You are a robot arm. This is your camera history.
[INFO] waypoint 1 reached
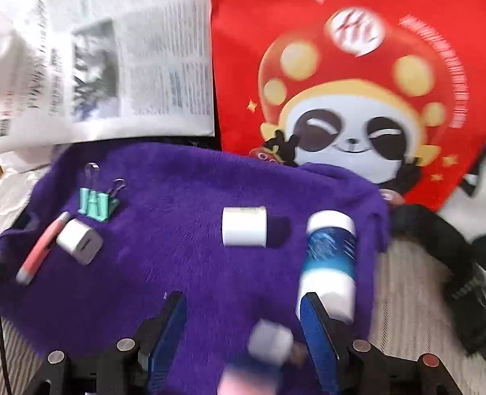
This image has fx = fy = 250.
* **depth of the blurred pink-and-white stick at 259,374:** 0.110m
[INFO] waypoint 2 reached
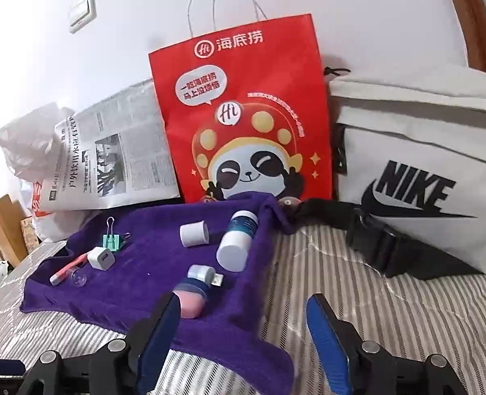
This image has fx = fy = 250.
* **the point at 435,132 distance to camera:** 0.181m
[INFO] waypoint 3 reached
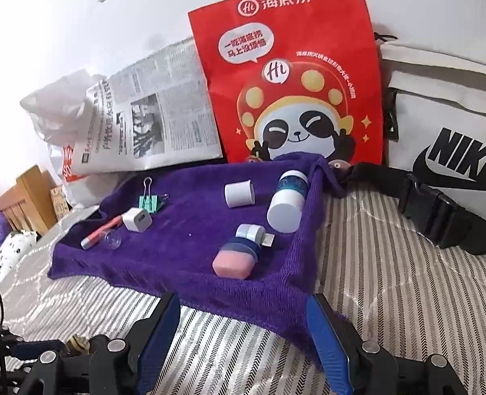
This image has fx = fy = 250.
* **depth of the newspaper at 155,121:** 0.381m
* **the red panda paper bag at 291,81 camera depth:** 0.280m
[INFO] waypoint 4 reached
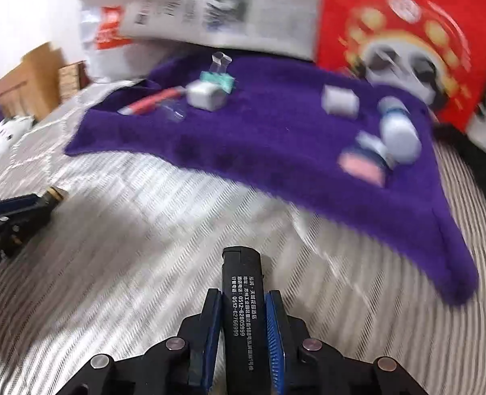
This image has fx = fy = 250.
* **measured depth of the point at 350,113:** 0.240m
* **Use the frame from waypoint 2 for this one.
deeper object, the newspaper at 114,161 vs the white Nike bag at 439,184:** The newspaper
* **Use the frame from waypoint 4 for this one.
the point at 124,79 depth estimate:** 0.392m
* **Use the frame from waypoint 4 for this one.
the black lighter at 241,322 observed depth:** 0.101m
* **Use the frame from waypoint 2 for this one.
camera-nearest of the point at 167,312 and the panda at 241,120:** The point at 167,312
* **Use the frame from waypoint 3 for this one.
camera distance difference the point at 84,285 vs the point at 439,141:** 0.046m
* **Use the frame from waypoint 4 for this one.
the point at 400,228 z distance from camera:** 0.125m
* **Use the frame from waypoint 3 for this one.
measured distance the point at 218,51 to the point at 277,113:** 0.120m
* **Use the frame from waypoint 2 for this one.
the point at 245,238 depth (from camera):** 0.252m
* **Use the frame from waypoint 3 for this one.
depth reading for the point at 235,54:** 0.290m
